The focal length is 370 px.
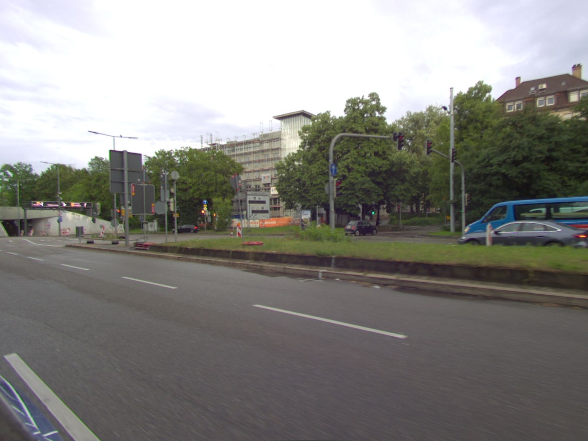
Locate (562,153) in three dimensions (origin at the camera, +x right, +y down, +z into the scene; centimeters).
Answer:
(1901, -463, 2510)

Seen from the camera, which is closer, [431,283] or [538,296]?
[538,296]

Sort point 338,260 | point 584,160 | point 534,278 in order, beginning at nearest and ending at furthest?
1. point 534,278
2. point 338,260
3. point 584,160

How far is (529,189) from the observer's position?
90.9 feet

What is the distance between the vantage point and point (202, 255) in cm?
1560

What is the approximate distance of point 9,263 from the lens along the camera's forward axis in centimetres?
1893

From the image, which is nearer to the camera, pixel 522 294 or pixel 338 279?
pixel 522 294

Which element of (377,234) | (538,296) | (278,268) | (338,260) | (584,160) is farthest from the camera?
(377,234)

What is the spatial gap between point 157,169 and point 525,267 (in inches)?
2539

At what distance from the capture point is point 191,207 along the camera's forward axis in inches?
2503

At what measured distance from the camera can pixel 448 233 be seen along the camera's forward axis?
33701 mm

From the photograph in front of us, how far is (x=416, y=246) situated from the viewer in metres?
14.3

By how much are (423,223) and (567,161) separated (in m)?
37.1

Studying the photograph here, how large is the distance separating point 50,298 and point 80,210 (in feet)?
272

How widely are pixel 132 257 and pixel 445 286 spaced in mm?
16165

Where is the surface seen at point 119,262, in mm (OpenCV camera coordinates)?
(-8008, 1889, 17304)

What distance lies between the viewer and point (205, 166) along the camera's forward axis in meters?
62.2

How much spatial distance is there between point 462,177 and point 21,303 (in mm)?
28223

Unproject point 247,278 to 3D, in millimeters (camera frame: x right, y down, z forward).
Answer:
(-1444, 1765, 11668)

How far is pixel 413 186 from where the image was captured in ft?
159

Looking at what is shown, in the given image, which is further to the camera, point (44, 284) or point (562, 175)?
point (562, 175)

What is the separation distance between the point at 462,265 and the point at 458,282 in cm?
44

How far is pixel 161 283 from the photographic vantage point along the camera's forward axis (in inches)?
412
